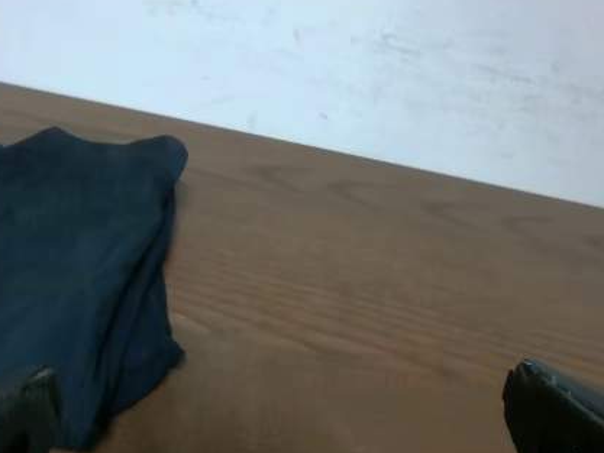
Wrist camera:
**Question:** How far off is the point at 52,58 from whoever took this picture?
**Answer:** 549 mm

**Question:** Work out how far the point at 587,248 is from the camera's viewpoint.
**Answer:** 537 mm

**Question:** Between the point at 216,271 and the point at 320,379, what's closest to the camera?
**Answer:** the point at 320,379

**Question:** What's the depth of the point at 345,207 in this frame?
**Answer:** 498 mm

